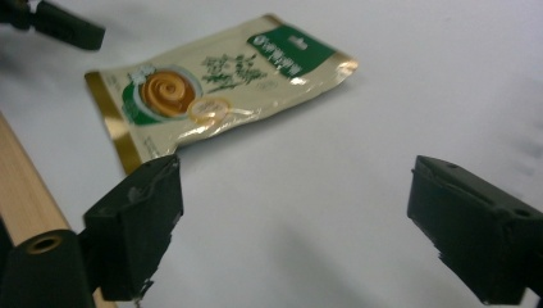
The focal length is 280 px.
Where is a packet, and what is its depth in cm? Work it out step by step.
Pixel: (251, 71)
Edge pixels: (106, 123), (314, 39)
Size in the image = sqrt((314 - 106)^2 + (123 - 39)^2) = 224 px
Real size: about 18.1 cm
Depth = focal length * real size / size in the image = 280 * 18.1 / 224 = 22.6 cm
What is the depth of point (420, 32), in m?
0.276
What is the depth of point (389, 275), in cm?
14.5
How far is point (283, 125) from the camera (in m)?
0.204
